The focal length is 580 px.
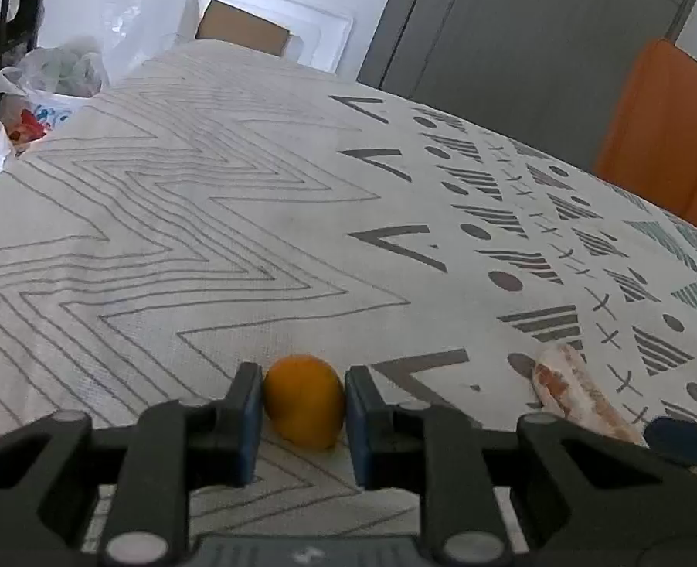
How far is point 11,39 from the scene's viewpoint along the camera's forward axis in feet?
4.39

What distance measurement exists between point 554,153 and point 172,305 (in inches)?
68.75

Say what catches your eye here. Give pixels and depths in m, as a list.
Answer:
- small orange [305,401]: 0.139 m
- cluttered rack [32,1]: 1.349 m
- patterned tablecloth [173,222]: 0.215 m

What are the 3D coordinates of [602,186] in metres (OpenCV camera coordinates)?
(0.225, -0.082, 0.467)

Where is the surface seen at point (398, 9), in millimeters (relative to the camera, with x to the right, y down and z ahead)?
(149, -759, 1474)

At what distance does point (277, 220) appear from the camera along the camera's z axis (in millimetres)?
245

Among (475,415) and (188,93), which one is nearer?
(475,415)

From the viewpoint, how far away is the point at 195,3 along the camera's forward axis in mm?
1409

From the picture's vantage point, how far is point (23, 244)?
0.17 metres

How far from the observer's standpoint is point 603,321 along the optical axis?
0.912 ft

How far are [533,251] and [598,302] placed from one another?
0.154 ft

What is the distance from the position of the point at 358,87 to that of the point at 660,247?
0.887 feet

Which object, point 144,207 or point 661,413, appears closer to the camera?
point 144,207

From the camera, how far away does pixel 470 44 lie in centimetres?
153.0

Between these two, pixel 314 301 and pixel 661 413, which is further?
pixel 661 413

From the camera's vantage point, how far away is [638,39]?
1.50m

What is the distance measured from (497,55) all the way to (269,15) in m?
0.67

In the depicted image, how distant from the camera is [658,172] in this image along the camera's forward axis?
0.70 m
